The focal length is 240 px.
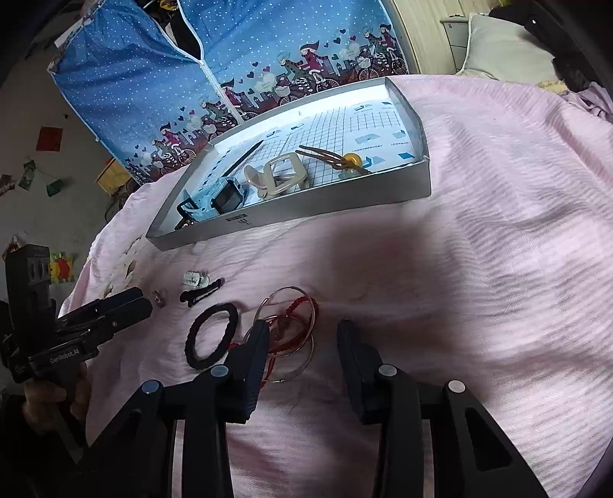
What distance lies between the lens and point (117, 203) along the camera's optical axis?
109.7cm

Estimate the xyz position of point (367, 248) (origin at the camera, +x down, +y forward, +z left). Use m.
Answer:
(-0.012, 0.149, -0.042)

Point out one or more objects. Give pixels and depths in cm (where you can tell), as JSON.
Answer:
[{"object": "hair tie", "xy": [191, 337]}, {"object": "bedspread", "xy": [498, 268], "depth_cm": 9.6}]

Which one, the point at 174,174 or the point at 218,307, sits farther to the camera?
the point at 174,174

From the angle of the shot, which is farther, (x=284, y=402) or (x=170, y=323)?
(x=170, y=323)

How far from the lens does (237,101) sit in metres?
0.776

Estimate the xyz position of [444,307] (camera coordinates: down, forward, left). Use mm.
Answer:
(20, 101, -71)

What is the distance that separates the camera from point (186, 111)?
0.782 m

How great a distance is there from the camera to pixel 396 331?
0.107 metres

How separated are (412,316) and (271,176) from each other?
16.3 cm

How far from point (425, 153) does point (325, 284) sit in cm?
11.3

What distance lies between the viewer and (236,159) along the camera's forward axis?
0.333 meters

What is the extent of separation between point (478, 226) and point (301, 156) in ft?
0.665

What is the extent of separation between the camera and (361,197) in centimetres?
16.3

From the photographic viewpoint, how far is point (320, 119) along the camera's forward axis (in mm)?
296

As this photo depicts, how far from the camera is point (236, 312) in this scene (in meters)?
0.154

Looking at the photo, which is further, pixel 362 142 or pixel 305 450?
pixel 362 142

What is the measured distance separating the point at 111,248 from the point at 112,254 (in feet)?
0.124
